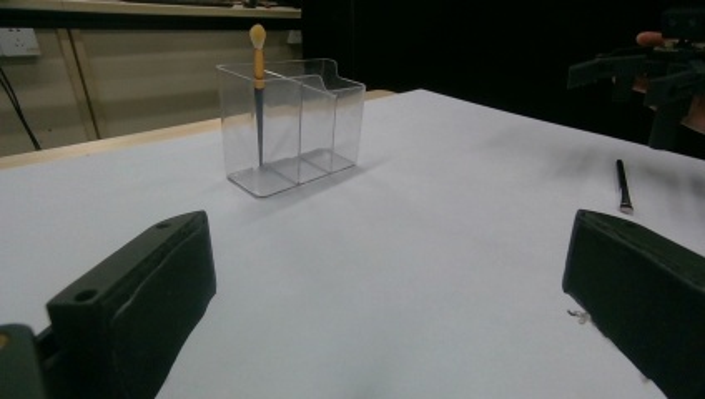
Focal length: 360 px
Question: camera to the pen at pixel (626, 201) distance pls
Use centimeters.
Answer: 36.3

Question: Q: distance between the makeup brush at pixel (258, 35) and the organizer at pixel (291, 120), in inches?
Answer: 3.1

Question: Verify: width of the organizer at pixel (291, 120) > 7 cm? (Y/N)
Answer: Y

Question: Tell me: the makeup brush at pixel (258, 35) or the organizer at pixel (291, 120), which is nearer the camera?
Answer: makeup brush

